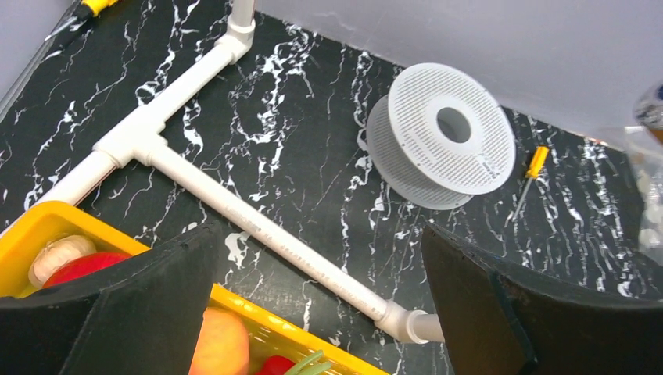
Depth-wise, the point at (283, 358) or the point at (526, 85): which comes first?
The point at (283, 358).
I'd like the distance from the camera to the point at (304, 31). Measure in centimetres.
51.2 cm.
Tell me whether the point at (363, 134) is closer to the camera than the point at (48, 254). Write 1 for yes and 0 for no.
0
What's the range from the camera to the point at (474, 83) (centimetres)?
49.0 cm.
